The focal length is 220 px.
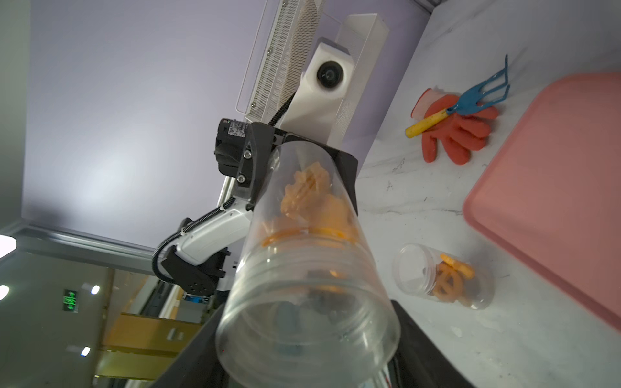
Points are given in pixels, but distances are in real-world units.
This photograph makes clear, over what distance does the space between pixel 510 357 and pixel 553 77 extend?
0.36 metres

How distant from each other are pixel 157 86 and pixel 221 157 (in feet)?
1.64

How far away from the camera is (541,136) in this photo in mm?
297

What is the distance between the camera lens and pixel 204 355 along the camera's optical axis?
0.07m

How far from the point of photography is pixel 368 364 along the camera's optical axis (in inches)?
2.83

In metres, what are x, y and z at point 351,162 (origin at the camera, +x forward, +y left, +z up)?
(0.198, -0.041, 0.023)

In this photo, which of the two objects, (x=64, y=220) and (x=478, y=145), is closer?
(x=478, y=145)

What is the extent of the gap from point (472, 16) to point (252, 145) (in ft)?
1.97

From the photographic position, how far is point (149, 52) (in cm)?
57.3

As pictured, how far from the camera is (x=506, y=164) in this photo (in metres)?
0.33

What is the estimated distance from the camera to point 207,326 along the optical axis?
7.8cm

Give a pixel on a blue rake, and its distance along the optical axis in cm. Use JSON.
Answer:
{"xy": [484, 94], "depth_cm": 38.8}

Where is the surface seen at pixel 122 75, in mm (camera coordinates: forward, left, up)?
(581, 492, 284)

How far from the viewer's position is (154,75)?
0.59m

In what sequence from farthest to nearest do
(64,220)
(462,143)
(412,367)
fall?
1. (64,220)
2. (462,143)
3. (412,367)

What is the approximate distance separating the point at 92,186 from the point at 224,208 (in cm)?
59.5

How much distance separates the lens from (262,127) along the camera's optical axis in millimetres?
183

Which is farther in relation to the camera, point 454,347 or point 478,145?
point 478,145
